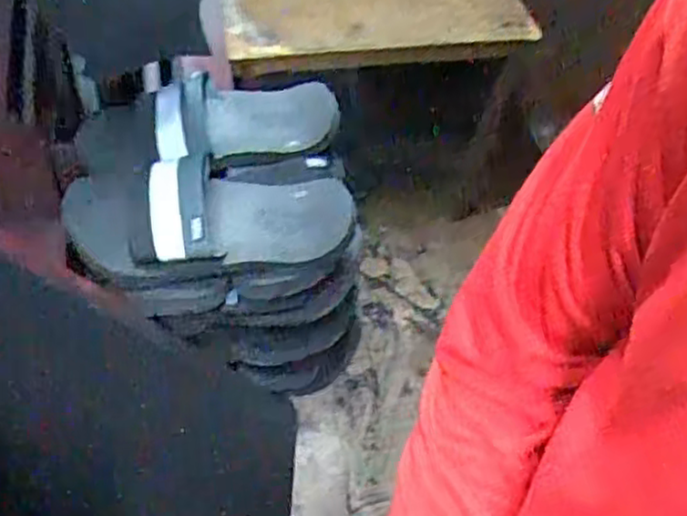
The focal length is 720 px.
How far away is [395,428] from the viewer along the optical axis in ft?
4.81

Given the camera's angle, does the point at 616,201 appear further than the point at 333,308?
No

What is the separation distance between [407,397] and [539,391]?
1140 mm

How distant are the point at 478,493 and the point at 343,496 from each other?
3.393 ft

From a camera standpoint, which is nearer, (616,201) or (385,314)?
(616,201)

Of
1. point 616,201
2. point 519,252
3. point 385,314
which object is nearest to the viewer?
point 616,201

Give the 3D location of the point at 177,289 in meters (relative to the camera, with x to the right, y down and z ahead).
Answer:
(-0.142, 0.027, 0.615)

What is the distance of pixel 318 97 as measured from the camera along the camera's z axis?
740 mm

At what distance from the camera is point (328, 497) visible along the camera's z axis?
1377mm

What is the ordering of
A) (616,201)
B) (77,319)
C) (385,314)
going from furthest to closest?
(385,314) → (77,319) → (616,201)

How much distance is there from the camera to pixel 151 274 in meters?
0.62

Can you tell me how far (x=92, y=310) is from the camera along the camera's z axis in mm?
611

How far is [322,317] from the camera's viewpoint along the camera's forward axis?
707 mm

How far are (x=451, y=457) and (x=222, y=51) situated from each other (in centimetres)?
111.5

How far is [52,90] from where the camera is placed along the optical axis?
674 millimetres

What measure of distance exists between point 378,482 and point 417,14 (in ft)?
3.00

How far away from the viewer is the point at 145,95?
72.6cm

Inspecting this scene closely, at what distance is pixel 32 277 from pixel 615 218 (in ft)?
1.51

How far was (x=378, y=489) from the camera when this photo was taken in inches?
54.57

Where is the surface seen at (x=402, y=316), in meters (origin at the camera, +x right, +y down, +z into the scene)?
(0.135, 0.135, 1.655)

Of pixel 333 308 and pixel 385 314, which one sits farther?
pixel 385 314

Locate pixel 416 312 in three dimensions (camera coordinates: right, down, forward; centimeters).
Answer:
(17.0, 12.5, 166.6)

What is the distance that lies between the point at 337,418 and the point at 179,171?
91.2 centimetres
